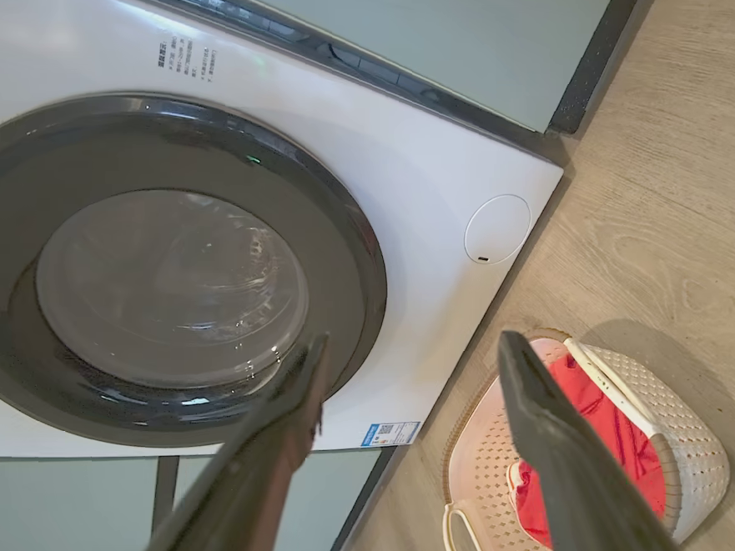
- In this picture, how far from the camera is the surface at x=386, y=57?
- 44.9cm
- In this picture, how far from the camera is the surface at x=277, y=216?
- 47.0cm
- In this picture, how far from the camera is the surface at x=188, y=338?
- 59.3cm
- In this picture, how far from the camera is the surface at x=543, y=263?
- 62.1cm
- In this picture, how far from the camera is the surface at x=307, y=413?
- 9.1cm
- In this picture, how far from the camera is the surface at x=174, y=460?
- 68.7cm
